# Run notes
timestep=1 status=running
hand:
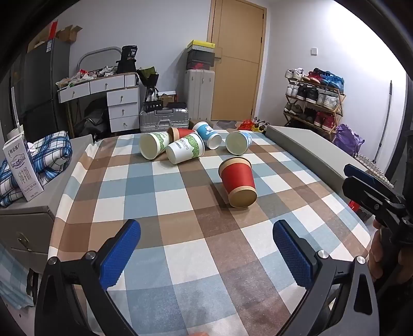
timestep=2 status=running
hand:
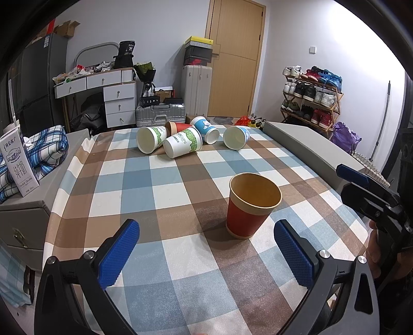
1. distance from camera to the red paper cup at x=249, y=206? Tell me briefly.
17.3 cm or so.
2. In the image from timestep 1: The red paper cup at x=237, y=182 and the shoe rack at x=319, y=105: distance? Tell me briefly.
About 143.0 cm, straight-line.
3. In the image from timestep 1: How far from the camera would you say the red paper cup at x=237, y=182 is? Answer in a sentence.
I'd say 27.3 cm.
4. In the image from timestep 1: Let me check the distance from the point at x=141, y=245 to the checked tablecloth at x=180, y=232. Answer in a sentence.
I'd say 6.5 cm.
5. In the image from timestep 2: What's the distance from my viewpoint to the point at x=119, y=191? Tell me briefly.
Roughly 27.4 cm from the viewpoint.
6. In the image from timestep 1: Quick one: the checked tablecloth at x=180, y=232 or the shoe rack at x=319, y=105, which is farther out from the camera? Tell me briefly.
The shoe rack.
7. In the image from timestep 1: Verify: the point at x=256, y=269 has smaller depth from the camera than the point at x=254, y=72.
yes
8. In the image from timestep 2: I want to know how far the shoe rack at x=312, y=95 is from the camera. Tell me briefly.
110.4 cm, roughly.
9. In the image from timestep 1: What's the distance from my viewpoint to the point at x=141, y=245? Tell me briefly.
About 20.4 cm.
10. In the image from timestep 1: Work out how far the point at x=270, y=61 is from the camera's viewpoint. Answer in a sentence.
It's roughly 180.3 cm from the lens.
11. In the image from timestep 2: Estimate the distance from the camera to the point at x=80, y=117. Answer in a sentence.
It's roughly 124.1 cm from the lens.
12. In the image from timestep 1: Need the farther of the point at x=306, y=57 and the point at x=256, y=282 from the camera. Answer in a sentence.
The point at x=306, y=57 sits farther back.
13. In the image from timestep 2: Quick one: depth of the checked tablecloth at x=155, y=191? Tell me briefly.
29.0 cm from the camera.
